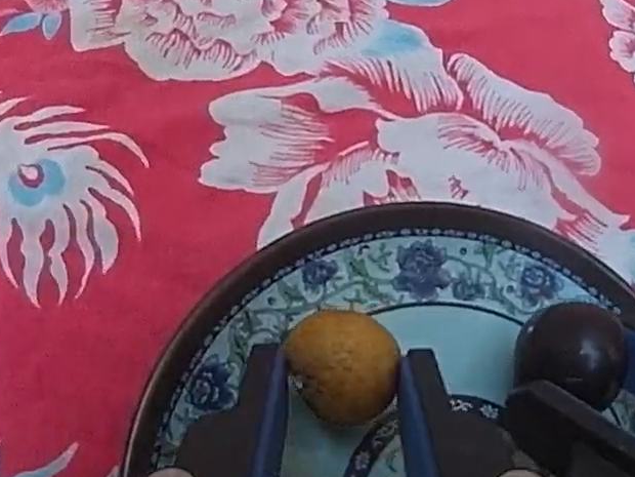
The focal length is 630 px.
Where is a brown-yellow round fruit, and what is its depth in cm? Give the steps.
Location: (341, 353)
Endpoints: (312, 314), (379, 414)
Apparent size = sqrt((379 - 312)^2 + (414 - 314)^2) = 120 px
Physical size: about 2.4 cm
Depth = focal length * physical size / apparent size = 630 * 2.4 / 120 = 12.6 cm
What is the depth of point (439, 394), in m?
0.102
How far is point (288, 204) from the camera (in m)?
0.167
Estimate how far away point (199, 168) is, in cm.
16.6
